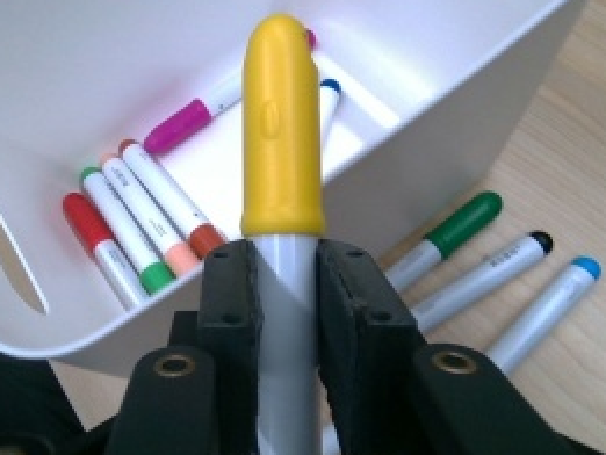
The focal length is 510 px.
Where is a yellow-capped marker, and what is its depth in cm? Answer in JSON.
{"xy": [284, 131], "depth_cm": 10.5}
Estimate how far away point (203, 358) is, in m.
0.07
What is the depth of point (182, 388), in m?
0.07
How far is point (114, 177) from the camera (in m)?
0.31
